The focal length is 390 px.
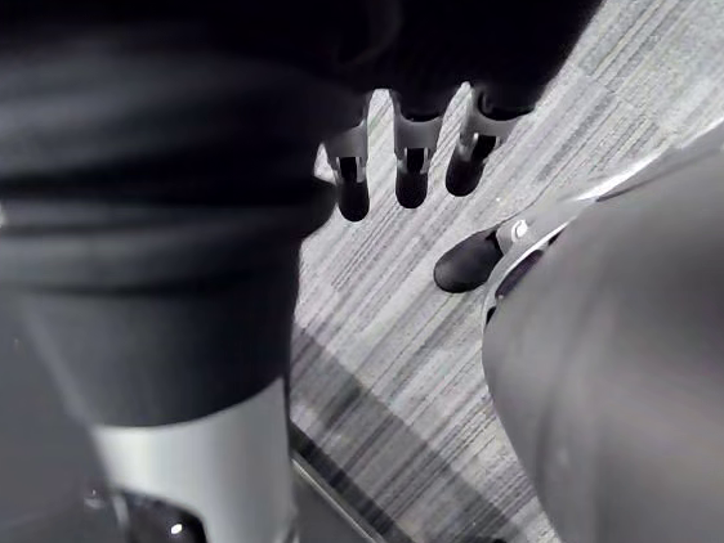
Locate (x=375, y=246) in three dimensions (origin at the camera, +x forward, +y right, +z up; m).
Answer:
(0.651, 0.022, 0.042)

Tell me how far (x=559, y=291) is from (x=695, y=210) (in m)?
0.045

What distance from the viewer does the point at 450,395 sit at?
24.51 inches

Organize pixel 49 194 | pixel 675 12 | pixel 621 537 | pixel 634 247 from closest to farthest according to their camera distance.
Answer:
pixel 49 194
pixel 621 537
pixel 634 247
pixel 675 12

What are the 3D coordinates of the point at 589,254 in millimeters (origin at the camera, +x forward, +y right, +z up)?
(135, 78, 6)

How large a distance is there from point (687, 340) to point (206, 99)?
114 mm

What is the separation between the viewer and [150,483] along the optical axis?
2.56 inches

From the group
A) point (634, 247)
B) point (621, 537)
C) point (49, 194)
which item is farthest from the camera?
point (634, 247)

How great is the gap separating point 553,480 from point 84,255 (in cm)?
13.9

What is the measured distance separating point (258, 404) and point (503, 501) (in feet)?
2.219

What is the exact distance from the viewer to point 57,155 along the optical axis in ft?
0.155

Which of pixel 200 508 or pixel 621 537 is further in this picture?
pixel 621 537

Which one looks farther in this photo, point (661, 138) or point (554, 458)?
point (661, 138)

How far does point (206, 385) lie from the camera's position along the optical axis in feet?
0.207

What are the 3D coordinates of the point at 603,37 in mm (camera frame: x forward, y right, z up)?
(556, 339, 328)

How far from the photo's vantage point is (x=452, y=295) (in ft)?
2.029

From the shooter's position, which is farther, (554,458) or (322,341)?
(322,341)

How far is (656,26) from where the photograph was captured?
53.9 centimetres

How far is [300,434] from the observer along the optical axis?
27.30 inches

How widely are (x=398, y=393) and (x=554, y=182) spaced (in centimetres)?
40.8

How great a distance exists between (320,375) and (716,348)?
2.085ft

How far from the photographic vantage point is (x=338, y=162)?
0.541 feet

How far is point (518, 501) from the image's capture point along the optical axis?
597 millimetres
